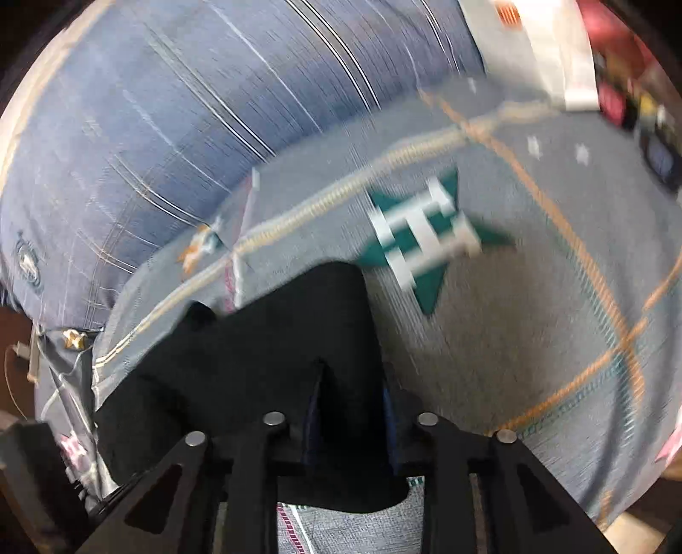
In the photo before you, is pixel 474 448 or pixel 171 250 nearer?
pixel 474 448

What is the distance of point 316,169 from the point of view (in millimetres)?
244

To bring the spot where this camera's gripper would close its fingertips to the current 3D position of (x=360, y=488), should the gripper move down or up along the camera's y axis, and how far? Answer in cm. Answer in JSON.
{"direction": "down", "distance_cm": 5.9}

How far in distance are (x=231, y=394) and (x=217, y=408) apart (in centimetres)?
1.7

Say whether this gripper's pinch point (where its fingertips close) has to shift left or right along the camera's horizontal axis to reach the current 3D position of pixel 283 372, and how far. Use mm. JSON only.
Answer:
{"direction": "left", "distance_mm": 36}

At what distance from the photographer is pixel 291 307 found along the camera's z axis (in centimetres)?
16.3

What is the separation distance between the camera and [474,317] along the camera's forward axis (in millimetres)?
130

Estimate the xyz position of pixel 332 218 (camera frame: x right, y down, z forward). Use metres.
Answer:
(-0.008, -0.063, 0.198)

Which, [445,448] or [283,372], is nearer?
[445,448]

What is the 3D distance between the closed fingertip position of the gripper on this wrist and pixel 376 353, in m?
0.018

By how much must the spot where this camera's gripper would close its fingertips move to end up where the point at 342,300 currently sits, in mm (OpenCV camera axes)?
(-1, -36, 19)

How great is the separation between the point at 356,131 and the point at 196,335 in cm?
26.8

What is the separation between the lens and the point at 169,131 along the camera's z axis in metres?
0.219

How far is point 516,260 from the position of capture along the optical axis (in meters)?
0.131

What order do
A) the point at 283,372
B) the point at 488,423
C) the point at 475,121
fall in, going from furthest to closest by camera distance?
the point at 475,121
the point at 283,372
the point at 488,423

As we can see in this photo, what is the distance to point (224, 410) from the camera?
0.152m

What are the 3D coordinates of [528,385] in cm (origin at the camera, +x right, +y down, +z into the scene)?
(9.7, 4.5, 10.6)

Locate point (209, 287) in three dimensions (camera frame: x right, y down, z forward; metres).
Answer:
(-0.131, -0.011, 0.233)

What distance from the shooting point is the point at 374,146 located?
0.222 meters

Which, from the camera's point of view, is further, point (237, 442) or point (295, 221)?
point (295, 221)

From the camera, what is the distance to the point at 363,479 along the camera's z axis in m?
0.107

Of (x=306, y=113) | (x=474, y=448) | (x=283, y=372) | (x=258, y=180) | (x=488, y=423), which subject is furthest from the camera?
(x=258, y=180)

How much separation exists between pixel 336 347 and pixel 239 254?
150 millimetres

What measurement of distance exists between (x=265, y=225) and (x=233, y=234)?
1.99 inches

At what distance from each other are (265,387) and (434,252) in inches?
5.18

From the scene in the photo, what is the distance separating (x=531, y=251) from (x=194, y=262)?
12.97 inches

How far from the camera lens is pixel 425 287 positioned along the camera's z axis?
5.78 inches
